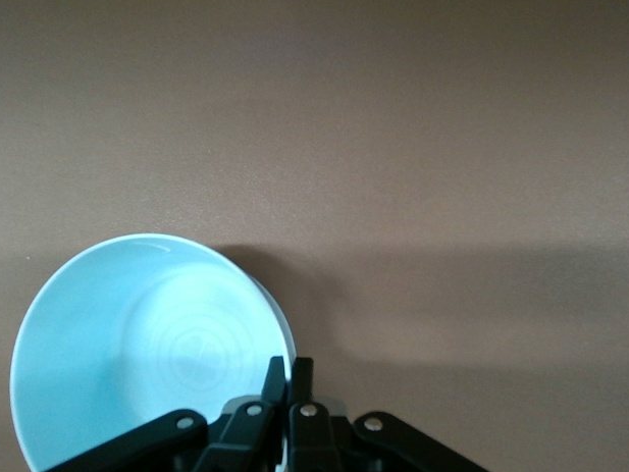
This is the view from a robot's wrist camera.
Is there a blue bowl in view? Yes
